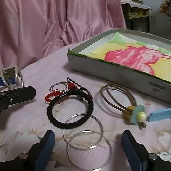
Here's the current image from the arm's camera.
### How far do you reckon the shallow grey cardboard tray at 135,75 is from the surface at 16,138 in centimetres? Round it.
17

### Check which of the surface at 19,70 and the surface at 105,47 is farther from the camera.
surface at 105,47

### For the surface at 16,138 and the shallow grey cardboard tray at 135,75, which is farther from the camera?
shallow grey cardboard tray at 135,75

### between the surface at 104,64 and the surface at 57,103 which is further from camera
surface at 104,64

### Which is farther away in this picture, the surface at 40,92 or the surface at 163,133?
surface at 40,92

### What's the length of the vector from the surface at 40,92 to the surface at 104,64 in centimetres? Round it.
11

### How far would I have to move to get from the surface at 163,133 to the surface at 105,47 in a straight line in centimetres? Round it.
25

